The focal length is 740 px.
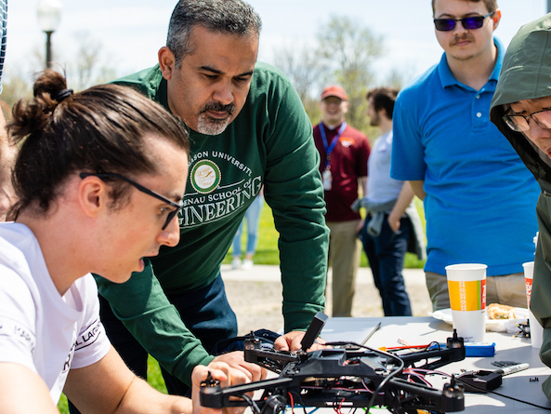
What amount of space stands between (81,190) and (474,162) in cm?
255

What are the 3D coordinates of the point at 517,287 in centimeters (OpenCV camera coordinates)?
(110, 36, 333)

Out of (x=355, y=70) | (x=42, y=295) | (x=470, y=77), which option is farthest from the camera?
(x=355, y=70)

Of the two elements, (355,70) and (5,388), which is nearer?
(5,388)

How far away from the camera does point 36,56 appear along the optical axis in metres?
23.5

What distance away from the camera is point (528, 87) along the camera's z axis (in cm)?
176

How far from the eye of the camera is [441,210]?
3.63 meters

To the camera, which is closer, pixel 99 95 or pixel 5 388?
pixel 5 388

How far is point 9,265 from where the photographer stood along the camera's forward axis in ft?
4.39

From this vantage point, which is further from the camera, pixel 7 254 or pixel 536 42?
pixel 536 42

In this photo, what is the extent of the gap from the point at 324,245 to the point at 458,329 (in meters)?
0.58

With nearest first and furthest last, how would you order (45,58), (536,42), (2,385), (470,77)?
1. (2,385)
2. (536,42)
3. (470,77)
4. (45,58)

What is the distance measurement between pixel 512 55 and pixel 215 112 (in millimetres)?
1041

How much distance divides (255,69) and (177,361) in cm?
117

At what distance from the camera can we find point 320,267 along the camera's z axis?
2.70 metres

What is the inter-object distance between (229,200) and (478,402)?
125cm

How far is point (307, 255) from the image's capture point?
2.71 m

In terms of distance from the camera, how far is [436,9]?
11.7ft

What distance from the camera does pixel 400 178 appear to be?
4.00 m

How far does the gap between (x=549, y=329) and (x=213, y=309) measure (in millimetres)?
1484

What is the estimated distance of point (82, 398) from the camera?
1.82 meters

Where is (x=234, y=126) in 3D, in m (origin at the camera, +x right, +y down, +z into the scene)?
(-0.15, -0.30, 2.68)

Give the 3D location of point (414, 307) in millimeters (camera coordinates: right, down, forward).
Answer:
(1484, 1060, 7837)
